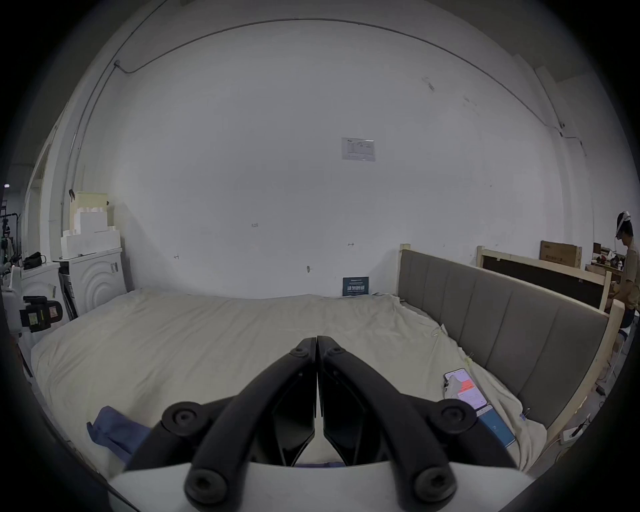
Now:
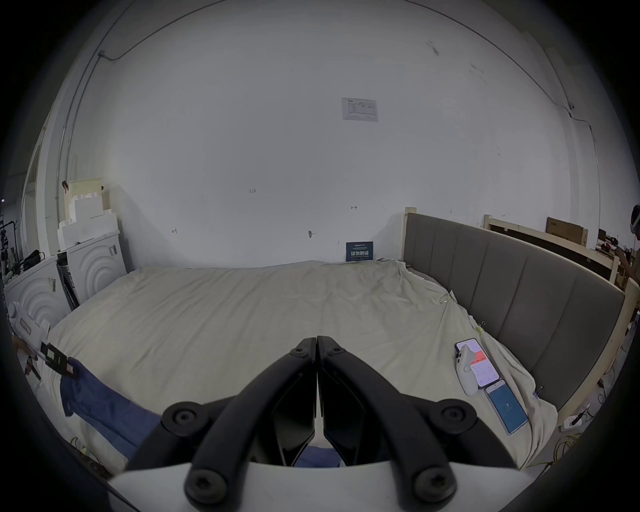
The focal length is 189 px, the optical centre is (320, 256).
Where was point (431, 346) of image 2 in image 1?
[421, 377]
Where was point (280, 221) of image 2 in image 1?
[280, 255]
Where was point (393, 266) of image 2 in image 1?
[388, 301]
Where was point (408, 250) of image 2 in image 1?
[402, 285]
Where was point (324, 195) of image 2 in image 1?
[323, 232]
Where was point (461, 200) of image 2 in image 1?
[454, 233]
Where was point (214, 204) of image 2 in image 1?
[217, 235]
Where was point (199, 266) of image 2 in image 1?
[199, 293]
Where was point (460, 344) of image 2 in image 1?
[448, 374]
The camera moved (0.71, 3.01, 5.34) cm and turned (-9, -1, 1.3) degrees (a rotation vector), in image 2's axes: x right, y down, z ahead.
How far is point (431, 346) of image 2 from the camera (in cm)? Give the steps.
Same point in image 1: (421, 377)
Lens distortion: too large to triangulate
Depth ≈ 42.9 cm
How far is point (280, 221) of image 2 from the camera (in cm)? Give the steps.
Same point in image 1: (280, 255)
Lens distortion: small
With the camera's turn undone = (280, 255) rotated by (9, 1, -1.3) degrees = (283, 226)
Shift in y = 226 - 221 = 5 px, too small to triangulate
Depth ≈ 112.3 cm
